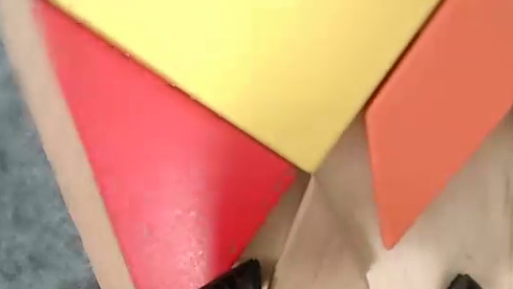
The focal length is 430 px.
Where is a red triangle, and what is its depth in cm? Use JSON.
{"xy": [166, 187], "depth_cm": 10.7}
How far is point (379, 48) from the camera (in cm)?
9.2
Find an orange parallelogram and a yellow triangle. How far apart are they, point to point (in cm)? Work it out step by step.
Orange parallelogram: at (444, 110), depth ≈ 9.5 cm
Yellow triangle: at (262, 64), depth ≈ 9.5 cm
Gap across the image ≈ 4.1 cm
Depth gap = 9.5 − 9.5 = 0.0 cm
Distance = √(gap across the image² + depth gap²) = √(4.1² + 0.0²) = 4.1 cm
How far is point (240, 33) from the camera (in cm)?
9.3
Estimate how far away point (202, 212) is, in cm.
10.8
